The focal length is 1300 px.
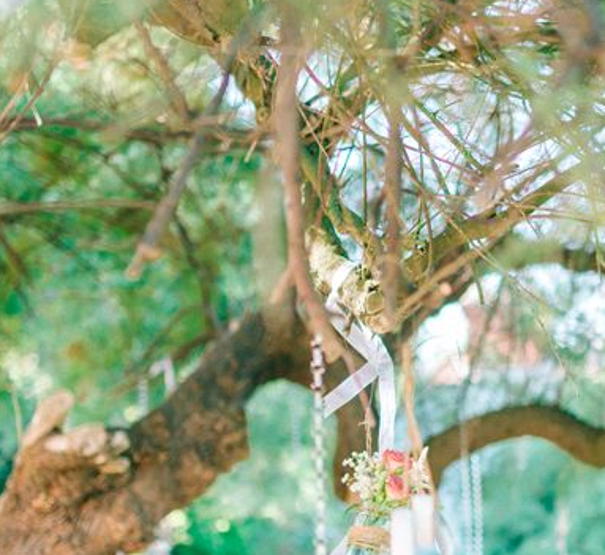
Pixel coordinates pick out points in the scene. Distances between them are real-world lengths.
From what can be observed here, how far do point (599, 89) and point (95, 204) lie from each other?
235 centimetres

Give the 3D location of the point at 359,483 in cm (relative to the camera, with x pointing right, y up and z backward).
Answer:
(14, -50, -319)

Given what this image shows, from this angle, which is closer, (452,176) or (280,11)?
(280,11)

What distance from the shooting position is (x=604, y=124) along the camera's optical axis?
256 centimetres

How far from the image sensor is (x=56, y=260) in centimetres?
564

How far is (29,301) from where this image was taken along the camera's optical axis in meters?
5.04

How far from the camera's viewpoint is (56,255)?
5.64 metres

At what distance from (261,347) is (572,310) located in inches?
66.0

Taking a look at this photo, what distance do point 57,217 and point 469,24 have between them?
10.4 ft

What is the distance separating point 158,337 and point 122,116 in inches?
48.0

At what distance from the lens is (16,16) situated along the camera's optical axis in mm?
2614

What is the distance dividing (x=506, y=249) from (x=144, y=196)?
1575 millimetres

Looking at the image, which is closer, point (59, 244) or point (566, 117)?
point (566, 117)

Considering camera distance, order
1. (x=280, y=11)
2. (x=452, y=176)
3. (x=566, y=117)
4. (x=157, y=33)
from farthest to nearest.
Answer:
(x=157, y=33) > (x=452, y=176) > (x=566, y=117) > (x=280, y=11)

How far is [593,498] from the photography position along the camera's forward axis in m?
10.2

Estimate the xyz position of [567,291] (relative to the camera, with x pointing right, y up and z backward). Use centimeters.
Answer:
(108, -6, -544)

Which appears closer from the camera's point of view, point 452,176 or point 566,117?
point 566,117

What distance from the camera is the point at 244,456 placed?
423 cm

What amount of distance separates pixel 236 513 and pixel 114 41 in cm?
546

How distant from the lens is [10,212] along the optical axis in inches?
191

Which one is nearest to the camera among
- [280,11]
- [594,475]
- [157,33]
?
[280,11]

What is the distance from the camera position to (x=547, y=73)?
3175 millimetres

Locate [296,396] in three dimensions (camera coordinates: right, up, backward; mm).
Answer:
(-45, -850, -9335)
